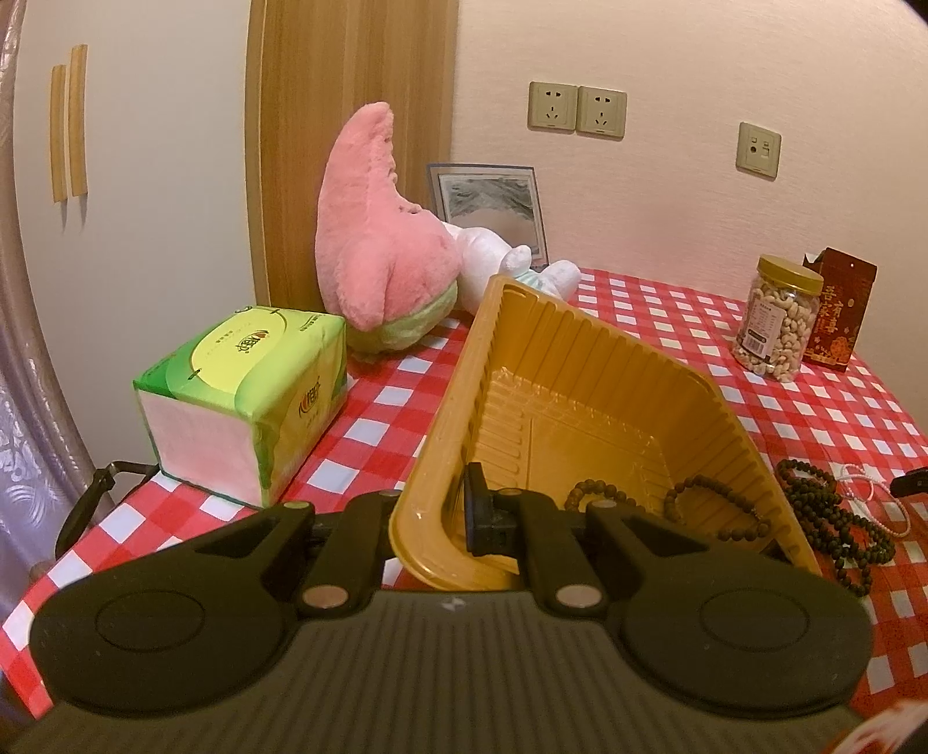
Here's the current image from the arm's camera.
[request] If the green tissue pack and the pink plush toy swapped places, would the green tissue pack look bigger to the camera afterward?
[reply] no
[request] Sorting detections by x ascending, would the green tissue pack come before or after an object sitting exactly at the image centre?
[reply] before
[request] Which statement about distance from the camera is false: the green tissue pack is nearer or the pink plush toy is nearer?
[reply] the pink plush toy is nearer
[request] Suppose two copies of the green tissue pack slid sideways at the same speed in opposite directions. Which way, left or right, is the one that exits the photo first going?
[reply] left
